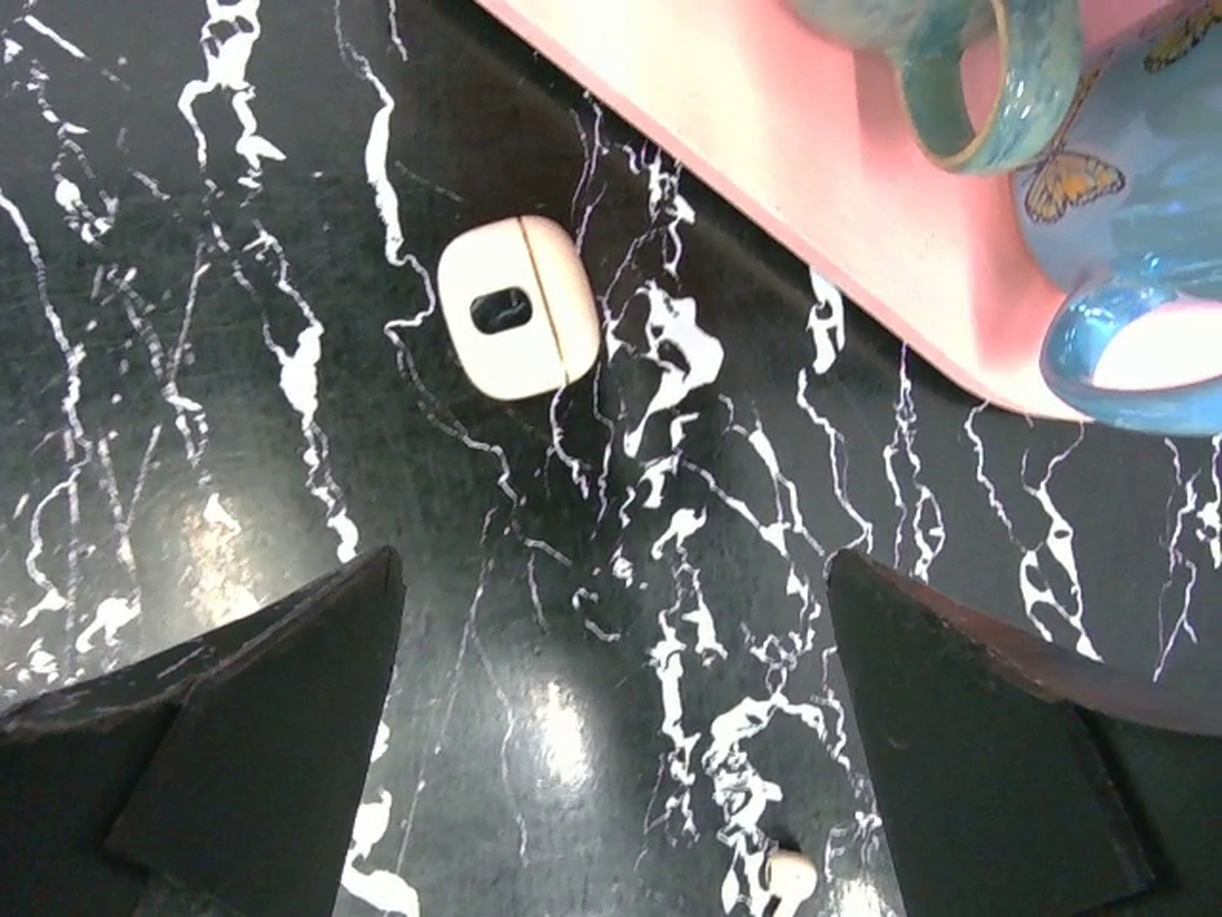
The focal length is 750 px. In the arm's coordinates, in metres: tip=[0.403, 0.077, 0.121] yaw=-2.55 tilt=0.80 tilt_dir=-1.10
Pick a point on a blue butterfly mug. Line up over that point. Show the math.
Blue butterfly mug: pixel (1146, 209)
Going straight down, the gripper lands at: (572, 499)
Error right in the picture ≈ 0.140 m
Error up in the picture ≈ 0.082 m
Picture right, in the arm's axes = (cos(yaw), sin(yaw)) = (cos(-2.55), sin(-2.55)) = (-0.830, -0.558)
Picture up, in the arm's axes = (-sin(yaw), cos(yaw)) = (0.558, -0.830)
Move = error right × picture right + error up × picture up = 0.140 × (-0.830, -0.558) + 0.082 × (0.558, -0.830) = (-0.070, -0.146) m
New position = tip + move = (0.403, 0.077) + (-0.070, -0.146) = (0.333, -0.069) m
Distance to move = √((-0.070)² + (-0.146)²) = 0.162 m
Lined up before moving (within 0.02 m)? 0.162 ≥ 0.02, so no
